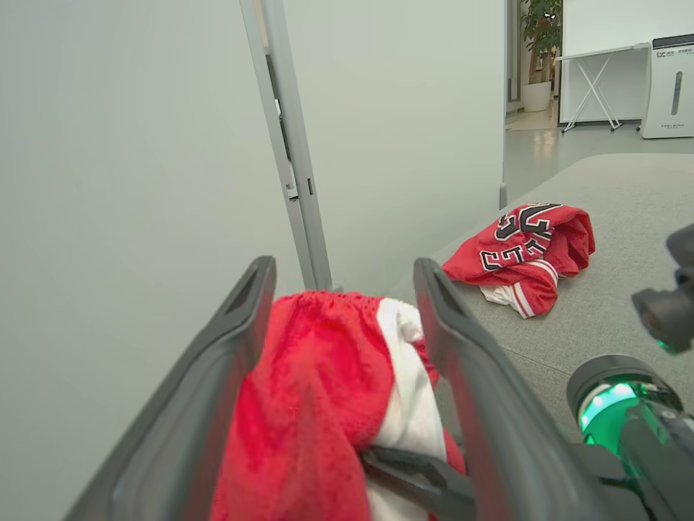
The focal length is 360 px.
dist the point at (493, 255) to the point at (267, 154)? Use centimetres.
42.1
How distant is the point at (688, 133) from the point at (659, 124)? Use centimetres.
17.6
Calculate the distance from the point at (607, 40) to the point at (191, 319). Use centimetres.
362.5
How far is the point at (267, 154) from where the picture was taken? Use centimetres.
64.3
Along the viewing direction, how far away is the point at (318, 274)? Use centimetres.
78.9
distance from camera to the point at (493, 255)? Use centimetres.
48.3
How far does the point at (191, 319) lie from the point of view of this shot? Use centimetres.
59.7
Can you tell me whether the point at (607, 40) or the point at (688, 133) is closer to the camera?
point at (688, 133)
